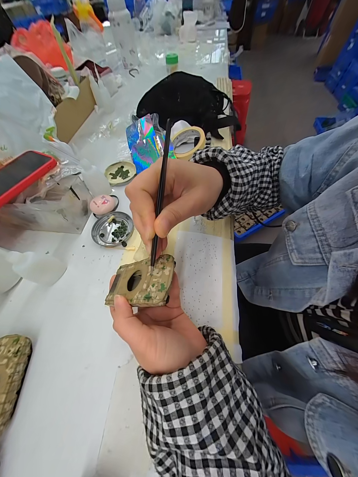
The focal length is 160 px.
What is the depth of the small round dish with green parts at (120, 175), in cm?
39.5
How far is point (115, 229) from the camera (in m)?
0.309
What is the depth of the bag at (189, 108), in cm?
47.7
